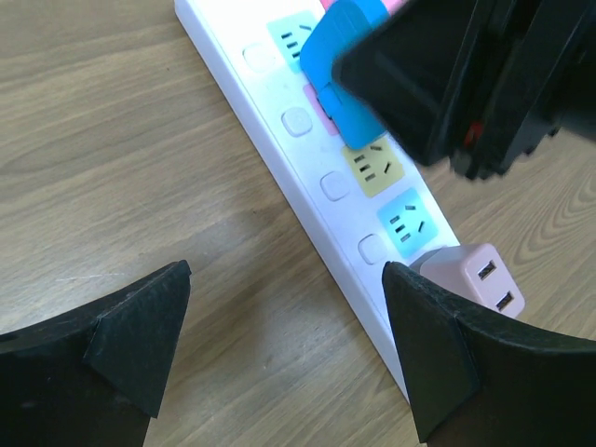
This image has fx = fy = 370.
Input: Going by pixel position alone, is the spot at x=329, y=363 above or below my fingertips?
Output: Below.
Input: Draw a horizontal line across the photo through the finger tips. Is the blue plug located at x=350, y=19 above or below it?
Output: Above.
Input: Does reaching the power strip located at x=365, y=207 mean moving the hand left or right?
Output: Right.
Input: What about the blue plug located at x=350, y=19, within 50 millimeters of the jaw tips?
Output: No.
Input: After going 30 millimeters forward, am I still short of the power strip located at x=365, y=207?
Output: Yes.
